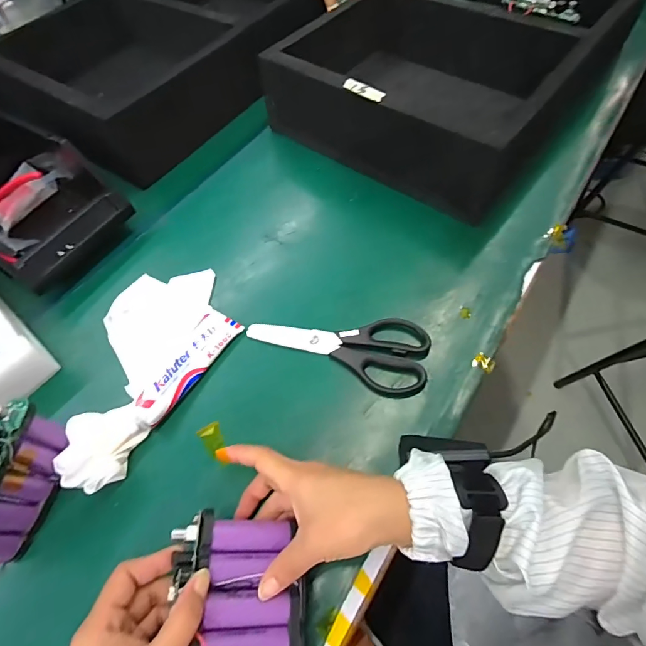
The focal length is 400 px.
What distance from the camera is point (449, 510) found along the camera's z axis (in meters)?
0.278

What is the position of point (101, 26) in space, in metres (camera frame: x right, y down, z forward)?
(-0.410, -0.553, 0.689)

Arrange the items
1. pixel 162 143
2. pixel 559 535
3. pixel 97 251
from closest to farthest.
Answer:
1. pixel 559 535
2. pixel 97 251
3. pixel 162 143

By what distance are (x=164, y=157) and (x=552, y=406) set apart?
1.136 m

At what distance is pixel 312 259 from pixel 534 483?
343 mm

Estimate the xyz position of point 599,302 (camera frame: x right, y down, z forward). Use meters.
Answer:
(0.839, -0.073, 1.233)

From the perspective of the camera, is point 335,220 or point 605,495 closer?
point 605,495

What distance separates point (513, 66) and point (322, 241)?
411mm

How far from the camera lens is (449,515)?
0.278 m

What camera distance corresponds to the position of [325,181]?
559 mm

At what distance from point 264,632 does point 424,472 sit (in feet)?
0.515

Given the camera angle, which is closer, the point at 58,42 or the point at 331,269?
the point at 331,269

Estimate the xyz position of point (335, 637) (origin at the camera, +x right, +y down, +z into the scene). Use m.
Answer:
(0.009, 0.229, 0.326)

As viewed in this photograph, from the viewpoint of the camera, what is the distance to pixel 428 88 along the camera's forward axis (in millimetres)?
639

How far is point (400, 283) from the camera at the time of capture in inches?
19.17

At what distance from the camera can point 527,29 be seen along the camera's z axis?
21.15 inches

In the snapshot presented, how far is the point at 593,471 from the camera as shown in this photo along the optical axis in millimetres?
300

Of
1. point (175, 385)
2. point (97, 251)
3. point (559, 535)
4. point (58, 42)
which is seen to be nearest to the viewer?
point (559, 535)

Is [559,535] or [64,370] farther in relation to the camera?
[64,370]

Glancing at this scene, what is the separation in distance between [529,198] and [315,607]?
495 millimetres

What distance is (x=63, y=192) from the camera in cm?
58.7

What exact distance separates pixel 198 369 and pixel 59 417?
0.142 m

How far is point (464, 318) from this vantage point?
1.441 ft
